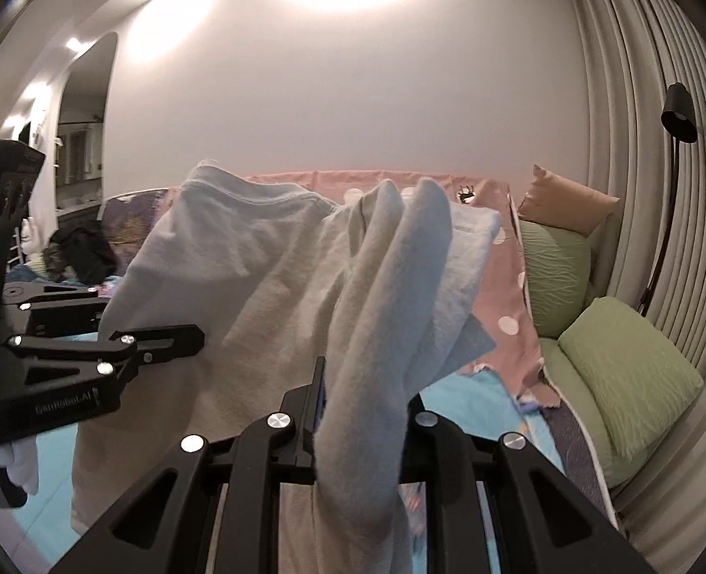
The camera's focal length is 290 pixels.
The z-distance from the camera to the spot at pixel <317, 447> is 7.1 cm.
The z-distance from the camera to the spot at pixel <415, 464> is 6.6 cm.
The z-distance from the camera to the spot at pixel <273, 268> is 19.3 cm.
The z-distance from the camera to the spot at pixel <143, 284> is 13.8 cm.
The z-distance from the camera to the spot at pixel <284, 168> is 108.4 cm.
